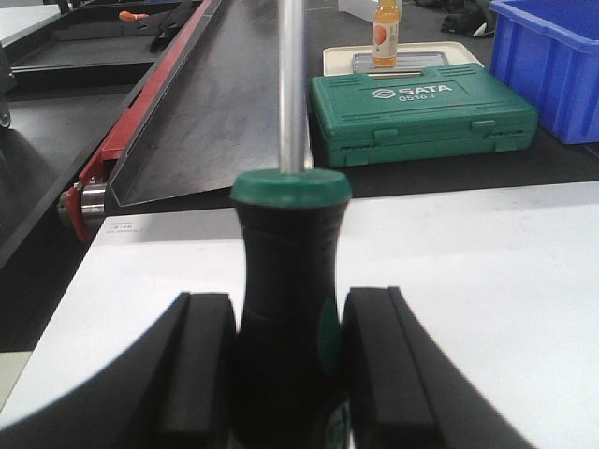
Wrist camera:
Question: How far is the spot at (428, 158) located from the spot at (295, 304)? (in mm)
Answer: 715

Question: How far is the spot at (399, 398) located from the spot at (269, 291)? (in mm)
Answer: 36

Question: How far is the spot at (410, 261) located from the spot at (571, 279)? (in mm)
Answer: 191

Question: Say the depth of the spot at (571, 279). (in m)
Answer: 0.576

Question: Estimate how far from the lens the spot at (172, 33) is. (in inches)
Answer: 76.7

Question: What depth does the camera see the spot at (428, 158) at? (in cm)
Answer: 77.3

